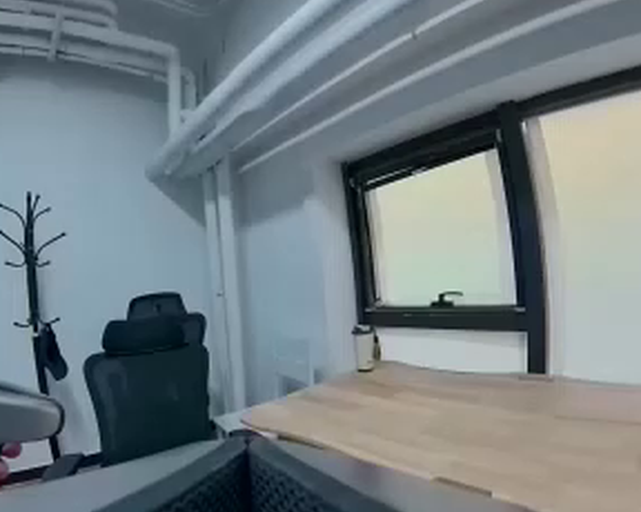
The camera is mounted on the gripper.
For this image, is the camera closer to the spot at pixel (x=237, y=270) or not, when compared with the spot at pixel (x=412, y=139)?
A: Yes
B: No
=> B
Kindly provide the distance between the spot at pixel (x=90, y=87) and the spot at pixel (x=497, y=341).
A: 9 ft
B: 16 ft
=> A
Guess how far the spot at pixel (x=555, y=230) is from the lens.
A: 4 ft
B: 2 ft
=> A
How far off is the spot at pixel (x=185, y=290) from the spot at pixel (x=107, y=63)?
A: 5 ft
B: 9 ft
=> A
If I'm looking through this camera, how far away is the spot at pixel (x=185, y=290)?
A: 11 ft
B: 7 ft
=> B
